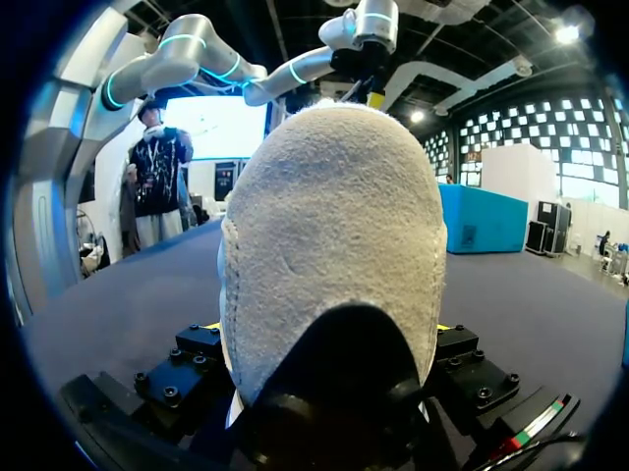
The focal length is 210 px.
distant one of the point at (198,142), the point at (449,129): The point at (449,129)
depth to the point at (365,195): 6 cm
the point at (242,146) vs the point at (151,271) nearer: The point at (151,271)
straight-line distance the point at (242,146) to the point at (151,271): 179 cm
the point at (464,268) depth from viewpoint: 29 cm
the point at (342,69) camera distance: 32 cm
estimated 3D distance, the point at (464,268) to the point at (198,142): 207 cm
